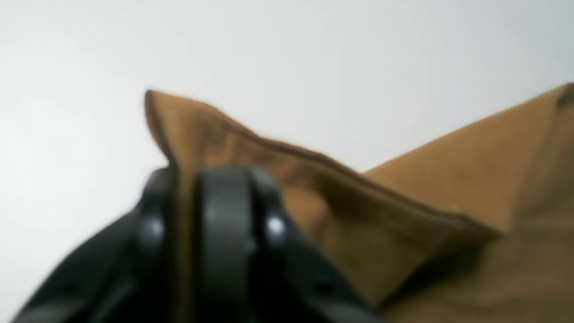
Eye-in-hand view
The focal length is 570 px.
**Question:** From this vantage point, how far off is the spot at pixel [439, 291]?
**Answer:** Approx. 8.0 inches

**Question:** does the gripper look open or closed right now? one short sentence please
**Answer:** it's blurry, but the gripper looks closed on the brown fabric.

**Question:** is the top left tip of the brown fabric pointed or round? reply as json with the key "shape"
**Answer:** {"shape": "pointed"}

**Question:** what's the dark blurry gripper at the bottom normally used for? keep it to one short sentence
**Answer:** it's used for grabbing and holding things.

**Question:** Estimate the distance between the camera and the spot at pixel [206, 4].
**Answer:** Approx. 8.6 inches

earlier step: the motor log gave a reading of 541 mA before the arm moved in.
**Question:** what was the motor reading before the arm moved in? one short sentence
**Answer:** the motor reading was 541 mA.

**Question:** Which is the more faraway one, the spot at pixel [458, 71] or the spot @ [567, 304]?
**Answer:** The spot at pixel [458, 71]

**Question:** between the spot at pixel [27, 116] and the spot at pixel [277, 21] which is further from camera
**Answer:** The spot at pixel [277, 21]

